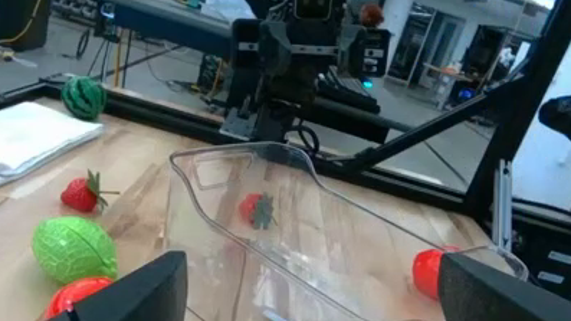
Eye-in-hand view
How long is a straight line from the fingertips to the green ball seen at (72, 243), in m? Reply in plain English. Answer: Around 0.269 m, I'd say.
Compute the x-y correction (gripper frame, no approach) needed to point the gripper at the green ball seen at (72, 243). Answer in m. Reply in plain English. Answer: The gripper should go 0.154 m to the left and 0.093 m down.
